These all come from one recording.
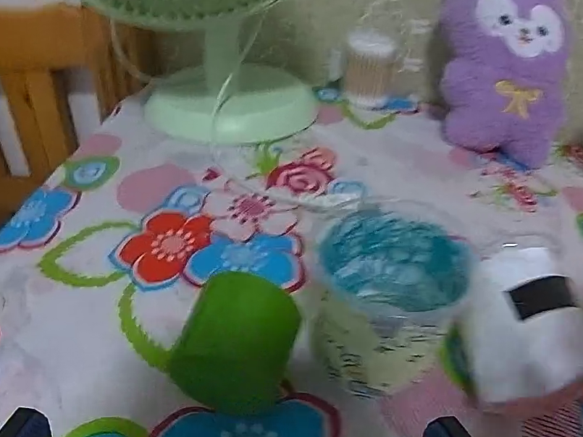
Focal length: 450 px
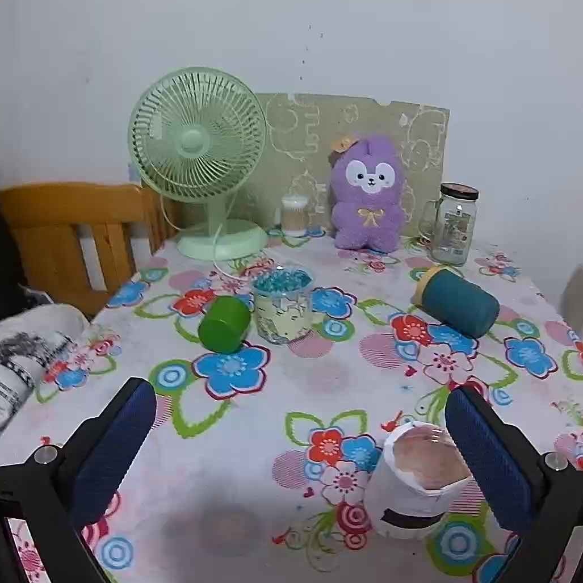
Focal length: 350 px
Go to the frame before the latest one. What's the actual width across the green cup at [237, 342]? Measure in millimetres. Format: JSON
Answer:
{"value_mm": 48}
